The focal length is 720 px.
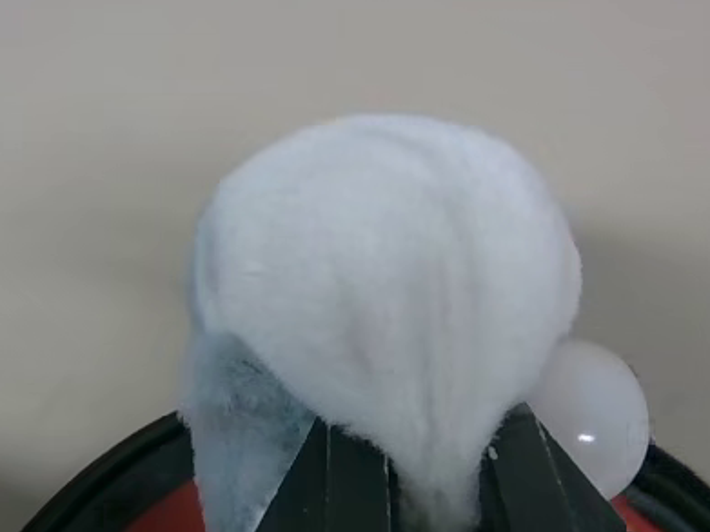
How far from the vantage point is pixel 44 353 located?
159 millimetres

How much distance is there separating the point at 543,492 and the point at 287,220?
0.125 ft

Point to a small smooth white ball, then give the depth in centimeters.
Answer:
(596,418), 9.4 centimeters

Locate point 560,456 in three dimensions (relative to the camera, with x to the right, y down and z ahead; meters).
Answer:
(0.020, 0.019, 0.069)

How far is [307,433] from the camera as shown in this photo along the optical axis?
7.2 cm

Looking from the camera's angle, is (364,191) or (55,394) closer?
(364,191)

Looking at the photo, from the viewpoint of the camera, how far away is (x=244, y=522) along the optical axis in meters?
0.081

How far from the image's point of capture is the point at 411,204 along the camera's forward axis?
0.252 ft

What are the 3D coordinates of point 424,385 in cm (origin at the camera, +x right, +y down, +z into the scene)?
(0.7, 1.2, 7.0)

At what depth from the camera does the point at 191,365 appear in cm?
9.4

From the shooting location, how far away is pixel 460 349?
2.84 inches

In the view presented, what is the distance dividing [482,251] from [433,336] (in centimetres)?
1.1

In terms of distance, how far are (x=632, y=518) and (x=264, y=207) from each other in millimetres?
86

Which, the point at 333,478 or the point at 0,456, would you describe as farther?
the point at 0,456

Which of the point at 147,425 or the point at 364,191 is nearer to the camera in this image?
the point at 364,191

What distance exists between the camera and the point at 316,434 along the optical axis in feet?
0.233

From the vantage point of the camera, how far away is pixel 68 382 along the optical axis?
153 mm

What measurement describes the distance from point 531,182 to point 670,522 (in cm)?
7.2
